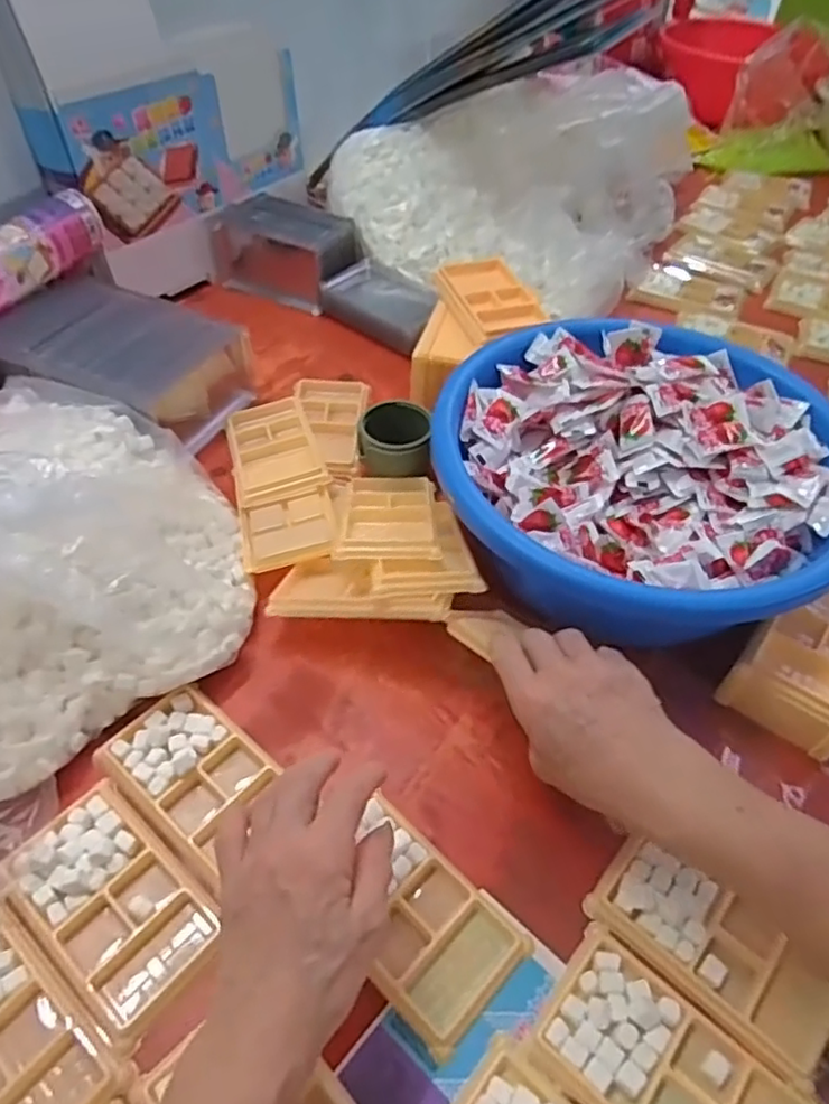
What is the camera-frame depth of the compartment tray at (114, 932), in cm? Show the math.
Edges: (41, 831), (181, 989)
Physical size across the view ≈ 12.3 cm
Size in the image = √((181 - 41)² + (989 - 831)²) = 211 px
Focal length ≈ 720 px
Distance = focal length × physical size / size in the image = 720 × 12.3 / 211 = 42.0 cm
